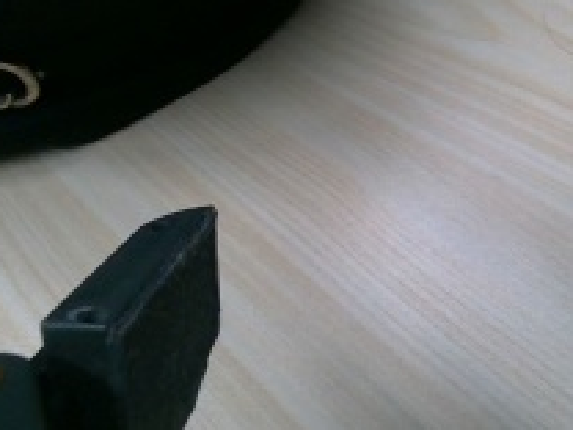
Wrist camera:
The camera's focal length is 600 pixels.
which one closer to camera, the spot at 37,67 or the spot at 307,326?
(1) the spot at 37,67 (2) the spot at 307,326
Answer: 2
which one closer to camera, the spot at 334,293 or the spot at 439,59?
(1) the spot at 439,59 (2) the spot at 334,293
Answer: 2
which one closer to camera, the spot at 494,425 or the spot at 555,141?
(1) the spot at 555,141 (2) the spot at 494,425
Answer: 2
